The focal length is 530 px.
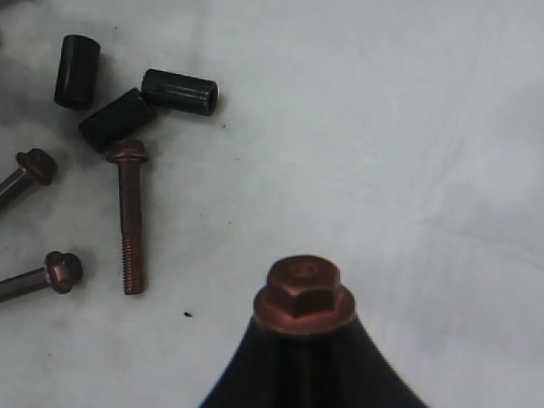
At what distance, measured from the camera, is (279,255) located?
248mm

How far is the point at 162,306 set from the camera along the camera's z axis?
0.819 feet

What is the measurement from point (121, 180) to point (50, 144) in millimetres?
45

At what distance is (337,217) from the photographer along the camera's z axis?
0.25 metres

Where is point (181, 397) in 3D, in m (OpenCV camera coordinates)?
(-0.040, 0.087, 0.243)

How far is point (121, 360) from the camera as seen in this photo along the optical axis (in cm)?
24.8

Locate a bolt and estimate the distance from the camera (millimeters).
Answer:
[305, 296], 98 millimeters

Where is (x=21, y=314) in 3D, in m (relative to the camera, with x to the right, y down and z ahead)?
(-0.116, 0.051, 0.256)

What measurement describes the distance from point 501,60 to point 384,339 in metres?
0.14

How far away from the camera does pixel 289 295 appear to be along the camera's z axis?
99 millimetres

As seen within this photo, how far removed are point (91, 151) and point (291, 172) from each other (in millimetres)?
99

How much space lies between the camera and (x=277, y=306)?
0.335 ft

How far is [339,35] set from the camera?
0.26 meters

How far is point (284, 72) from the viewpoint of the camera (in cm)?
26.0

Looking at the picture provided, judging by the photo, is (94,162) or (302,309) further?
(94,162)

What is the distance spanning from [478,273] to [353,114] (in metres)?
0.09
